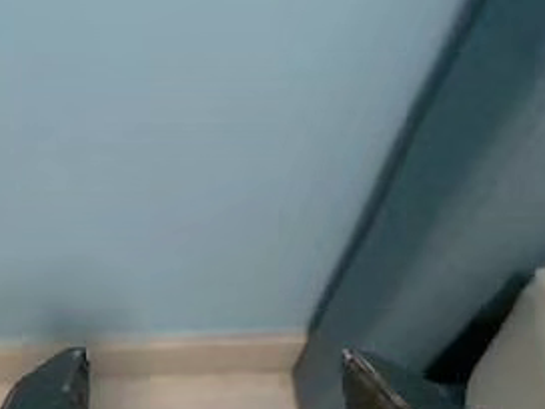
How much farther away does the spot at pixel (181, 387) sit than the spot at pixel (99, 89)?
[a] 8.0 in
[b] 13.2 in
[b] 13.2 in
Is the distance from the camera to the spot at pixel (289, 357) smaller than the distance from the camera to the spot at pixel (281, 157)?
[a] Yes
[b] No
[b] No
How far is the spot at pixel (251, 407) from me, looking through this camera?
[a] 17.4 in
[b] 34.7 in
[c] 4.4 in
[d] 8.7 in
[b] 34.7 in
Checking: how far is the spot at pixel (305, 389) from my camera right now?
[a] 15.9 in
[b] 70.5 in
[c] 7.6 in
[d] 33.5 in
[d] 33.5 in
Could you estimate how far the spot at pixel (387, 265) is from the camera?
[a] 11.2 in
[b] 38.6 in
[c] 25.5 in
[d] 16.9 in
[c] 25.5 in
